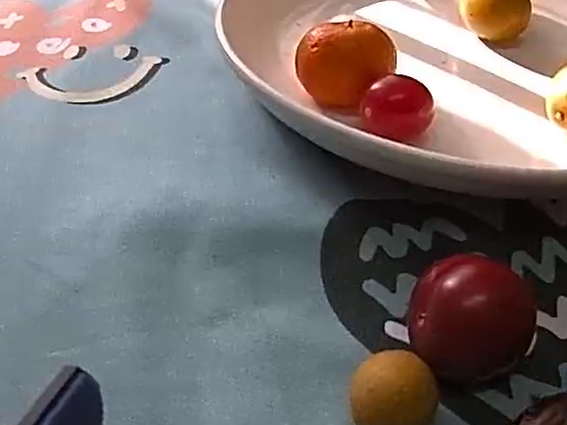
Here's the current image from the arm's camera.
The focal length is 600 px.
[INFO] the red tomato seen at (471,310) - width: 38mm.
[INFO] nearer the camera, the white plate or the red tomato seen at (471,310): The red tomato.
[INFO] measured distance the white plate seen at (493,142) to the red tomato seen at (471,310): 115mm.
